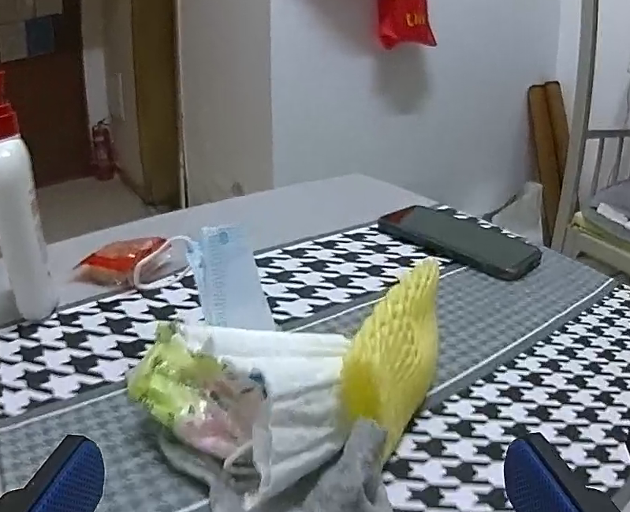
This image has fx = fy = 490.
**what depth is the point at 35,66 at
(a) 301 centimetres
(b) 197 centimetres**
a

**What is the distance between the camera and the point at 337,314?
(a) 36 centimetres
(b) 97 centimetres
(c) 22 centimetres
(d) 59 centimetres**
a

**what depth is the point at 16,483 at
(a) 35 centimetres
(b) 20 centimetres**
b

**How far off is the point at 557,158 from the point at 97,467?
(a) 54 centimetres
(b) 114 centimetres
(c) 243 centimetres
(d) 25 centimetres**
c

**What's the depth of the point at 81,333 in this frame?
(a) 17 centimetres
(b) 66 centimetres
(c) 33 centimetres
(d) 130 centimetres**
c

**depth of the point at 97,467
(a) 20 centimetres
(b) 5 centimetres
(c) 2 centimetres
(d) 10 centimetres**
d

